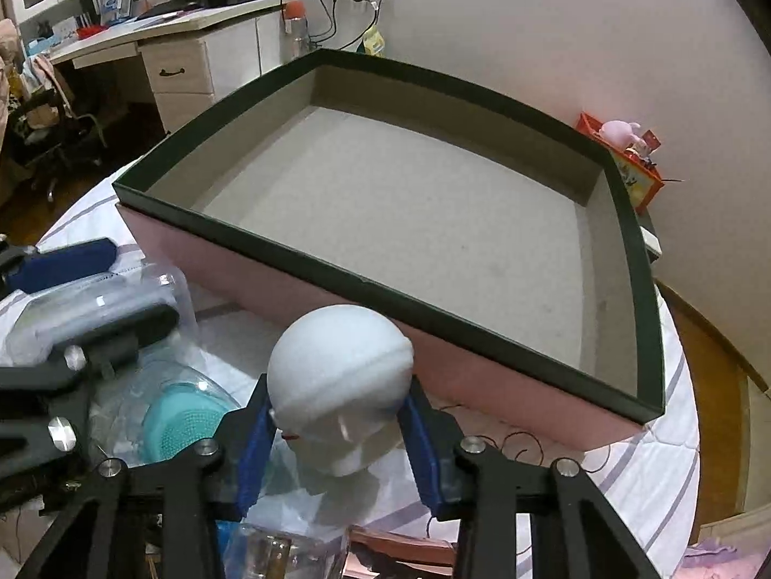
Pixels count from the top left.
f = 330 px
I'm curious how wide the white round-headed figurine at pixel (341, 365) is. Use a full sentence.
Edge to edge, the white round-headed figurine at pixel (341, 365) spans 4.0 cm.
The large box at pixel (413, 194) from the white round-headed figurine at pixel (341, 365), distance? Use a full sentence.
From the large box at pixel (413, 194) to the white round-headed figurine at pixel (341, 365) it is 15.9 cm.
